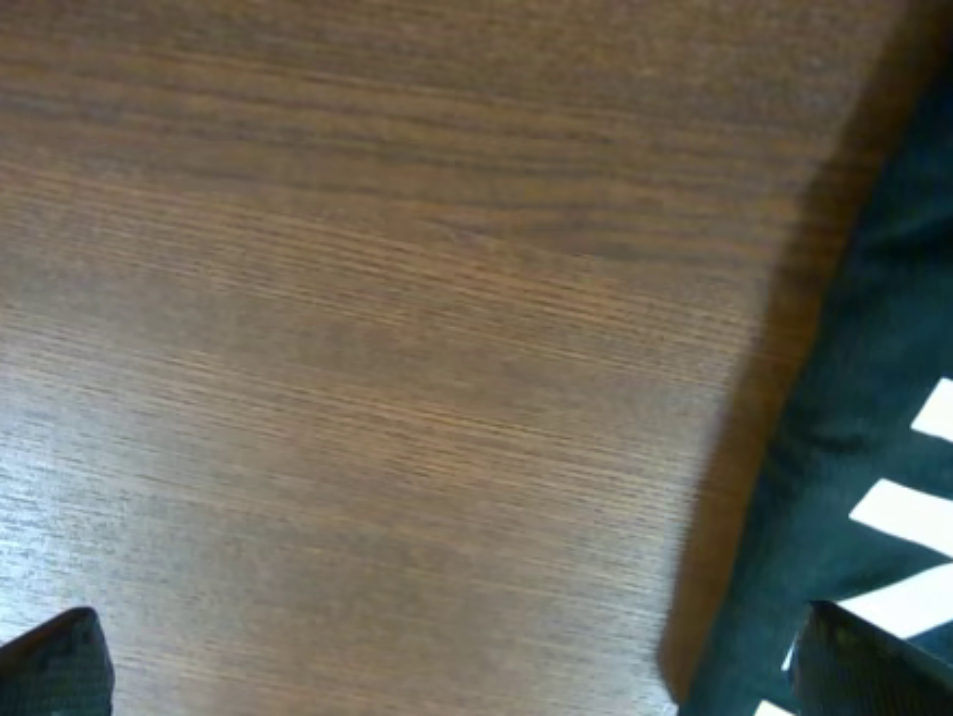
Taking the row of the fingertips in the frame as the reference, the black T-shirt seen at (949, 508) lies above it.
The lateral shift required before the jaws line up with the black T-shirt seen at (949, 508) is 13.3 centimeters to the right.
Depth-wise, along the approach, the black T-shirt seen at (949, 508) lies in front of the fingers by 8.5 centimeters.
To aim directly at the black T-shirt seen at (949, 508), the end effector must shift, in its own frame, down.
